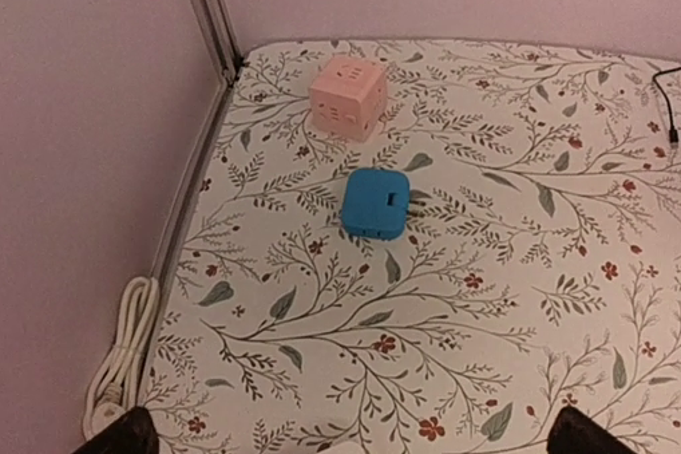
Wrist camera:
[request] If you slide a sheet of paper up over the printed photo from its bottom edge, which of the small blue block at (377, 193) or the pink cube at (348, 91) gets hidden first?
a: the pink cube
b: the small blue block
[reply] b
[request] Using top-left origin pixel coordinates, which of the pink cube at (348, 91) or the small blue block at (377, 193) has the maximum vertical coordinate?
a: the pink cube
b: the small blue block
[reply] b
